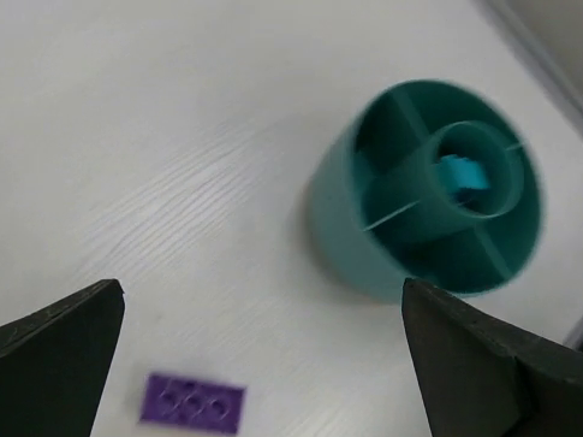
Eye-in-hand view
Looking at this photo, what's the depth of the surface at (x=357, y=101)? Roughly is fine. Answer: In this image, the depth of the surface at (x=357, y=101) is roughly 17in.
depth from camera for the surface at (x=468, y=432)
Roughly is fine. Answer: From the lens, the surface at (x=468, y=432) is about 4in away.
What's the depth to the surface at (x=228, y=255)? Roughly is fine. Answer: As far as I can tell, the surface at (x=228, y=255) is 14in from the camera.
Quick one: depth of the surface at (x=194, y=135)? Roughly is fine. Answer: The surface at (x=194, y=135) appears at a camera distance of 14in.
